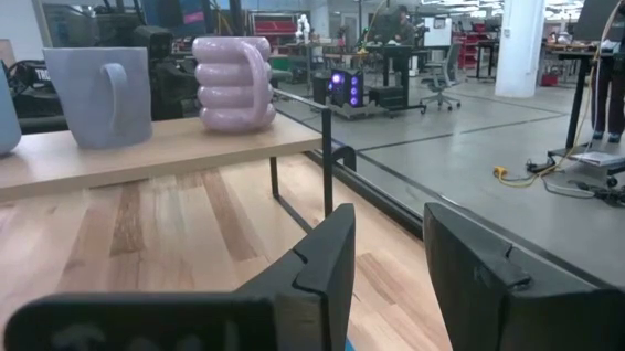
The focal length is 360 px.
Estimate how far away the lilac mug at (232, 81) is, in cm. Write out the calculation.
True size ≈ 10.3 cm
Endpoints: (229, 37), (237, 132)
Apparent size = √((237 − 229)² + (132 − 37)²) = 95 px
Depth = focal length × true size ÷ apparent size = 360 × 10.3 ÷ 95 = 39.0 cm
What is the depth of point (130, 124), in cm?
37.3
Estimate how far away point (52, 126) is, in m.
0.70
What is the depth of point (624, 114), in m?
2.93
